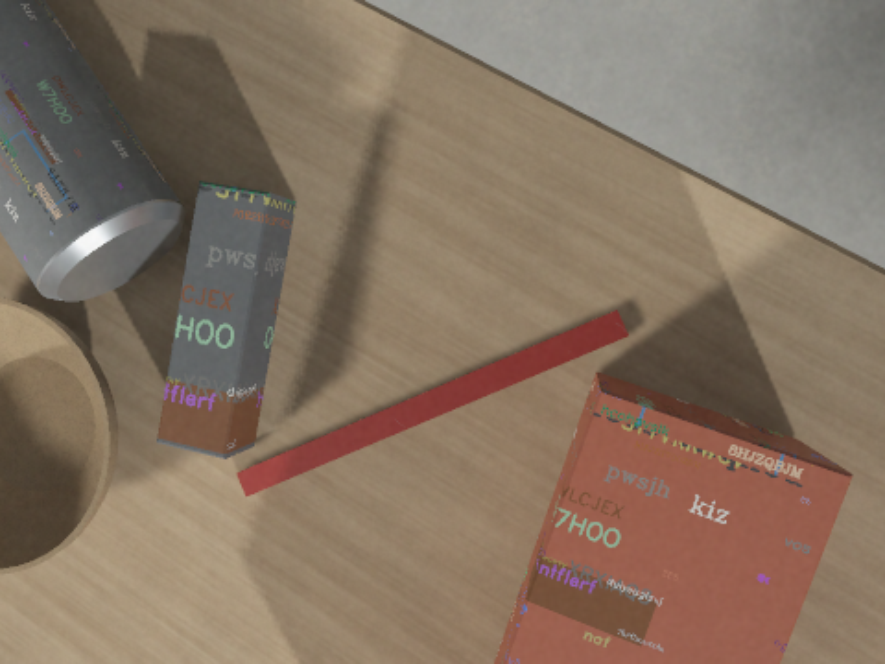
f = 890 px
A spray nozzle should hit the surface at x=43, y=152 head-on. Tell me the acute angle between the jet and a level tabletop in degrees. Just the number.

70

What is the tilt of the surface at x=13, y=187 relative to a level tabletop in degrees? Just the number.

10

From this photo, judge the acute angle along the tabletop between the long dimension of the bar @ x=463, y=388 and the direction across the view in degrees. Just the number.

24

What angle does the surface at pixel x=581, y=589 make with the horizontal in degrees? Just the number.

0

